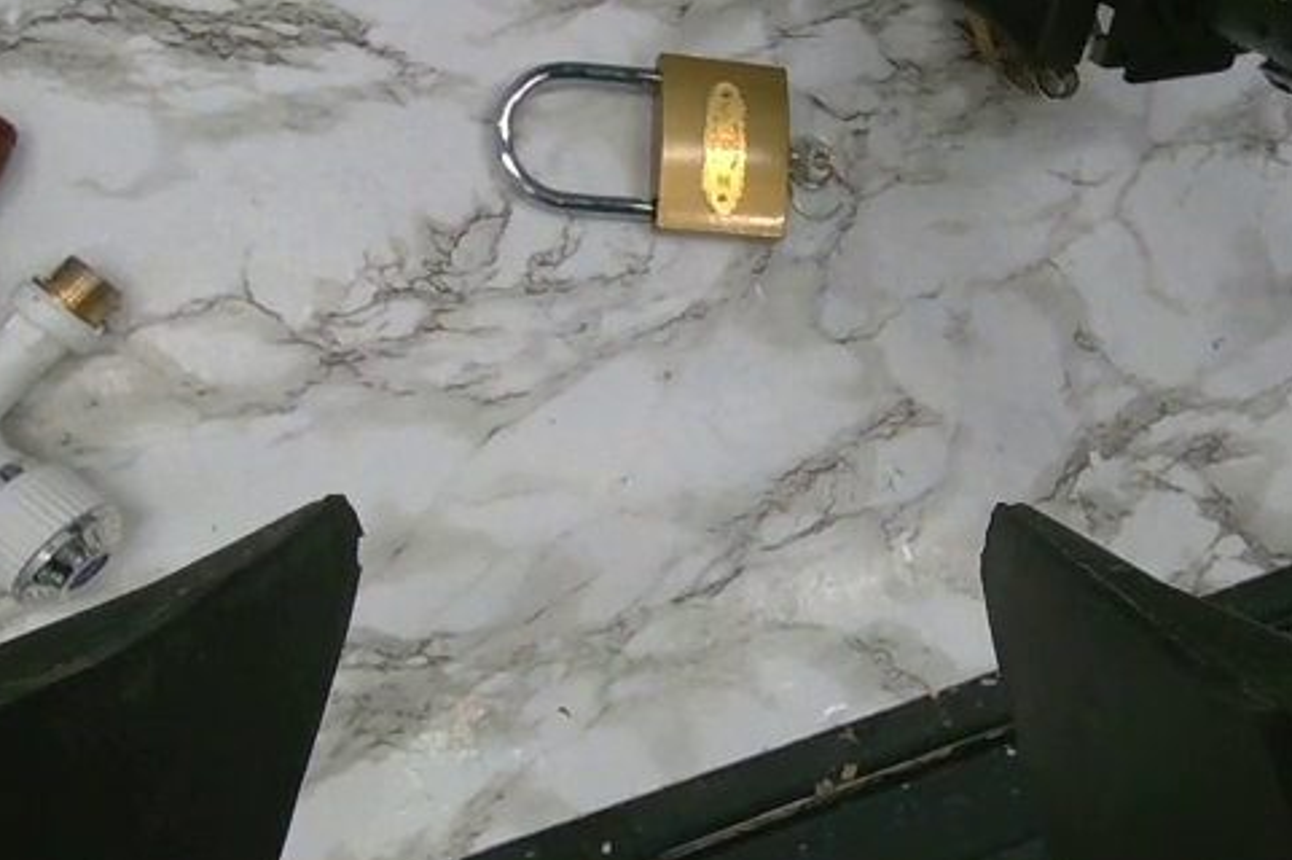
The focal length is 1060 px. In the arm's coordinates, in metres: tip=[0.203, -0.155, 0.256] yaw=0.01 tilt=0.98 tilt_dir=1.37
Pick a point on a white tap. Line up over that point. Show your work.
White tap: pixel (41, 533)
Where the gripper would land: (499, 495)
Error right in the image ≈ -0.138 m
Error up in the image ≈ -0.009 m
Image right, in the arm's axes = (cos(yaw), sin(yaw)) = (cos(0.01), sin(0.01)) = (1.000, 0.010)
Image up, in the arm's axes = (-sin(yaw), cos(yaw)) = (-0.010, 1.000)
Move = error right × image right + error up × image up = -0.138 × (1.000, 0.010) + (-0.009) × (-0.010, 1.000) = (-0.138, -0.010) m
Goal = tip + move = (0.203, -0.155) + (-0.138, -0.010) = (0.065, -0.165) m
Distance to move = √((-0.138)² + (-0.010)²) = 0.138 m
Lined up before the move (within 0.02 m)? 0.138 ≥ 0.02, so no
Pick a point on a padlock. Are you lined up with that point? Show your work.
Padlock: pixel (726, 157)
Where the gripper would land: (499, 495)
Error right in the image ≈ 0.080 m
Error up in the image ≈ 0.125 m
Image right, in the arm's axes = (cos(yaw), sin(yaw)) = (cos(0.01), sin(0.01)) = (1.000, 0.010)
Image up, in the arm's axes = (-sin(yaw), cos(yaw)) = (-0.010, 1.000)
Move = error right × image right + error up × image up = 0.080 × (1.000, 0.010) + 0.125 × (-0.010, 1.000) = (0.079, 0.126) m
Goal = tip + move = (0.203, -0.155) + (0.079, 0.126) = (0.282, -0.029) m
Distance to move = √(0.079² + 0.126²) = 0.149 m
Lined up (within 0.02 m)? 0.149 ≥ 0.02, so no
